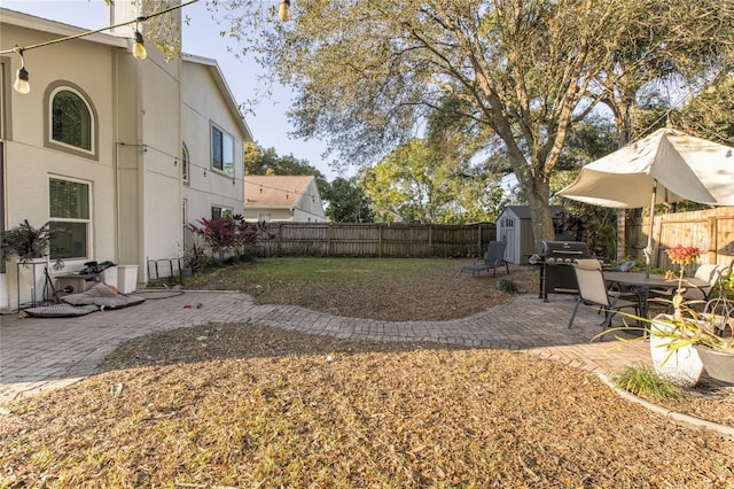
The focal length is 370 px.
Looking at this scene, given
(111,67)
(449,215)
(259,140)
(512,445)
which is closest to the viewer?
(512,445)

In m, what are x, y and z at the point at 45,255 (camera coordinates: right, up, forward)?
(-5.22, -0.18, 6.07)

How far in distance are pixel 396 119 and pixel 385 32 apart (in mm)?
2857

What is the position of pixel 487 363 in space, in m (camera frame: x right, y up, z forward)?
(1.17, -1.15, 3.63)

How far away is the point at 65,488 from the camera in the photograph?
185 cm

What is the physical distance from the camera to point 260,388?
296cm

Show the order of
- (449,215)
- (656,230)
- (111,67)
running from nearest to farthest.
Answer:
(111,67), (656,230), (449,215)

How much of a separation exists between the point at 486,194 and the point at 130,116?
15600 millimetres

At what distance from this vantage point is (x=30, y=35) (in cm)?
611

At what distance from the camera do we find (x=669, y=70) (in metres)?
7.63

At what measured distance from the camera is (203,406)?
2668 millimetres

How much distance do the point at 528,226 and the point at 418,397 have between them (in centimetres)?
1246

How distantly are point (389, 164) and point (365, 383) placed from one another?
21910 millimetres

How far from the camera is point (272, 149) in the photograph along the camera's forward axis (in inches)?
1570

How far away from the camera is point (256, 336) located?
4.55 meters

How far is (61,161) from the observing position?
6535 millimetres

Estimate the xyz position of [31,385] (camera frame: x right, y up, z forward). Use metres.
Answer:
(-2.81, -1.18, 3.13)

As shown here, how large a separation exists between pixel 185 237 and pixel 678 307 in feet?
34.4

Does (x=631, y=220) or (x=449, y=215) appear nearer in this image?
(x=631, y=220)

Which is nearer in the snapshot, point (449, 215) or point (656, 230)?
point (656, 230)

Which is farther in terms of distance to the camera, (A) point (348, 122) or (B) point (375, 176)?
(B) point (375, 176)

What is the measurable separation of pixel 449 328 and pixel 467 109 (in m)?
8.23

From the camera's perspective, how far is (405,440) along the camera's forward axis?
228cm
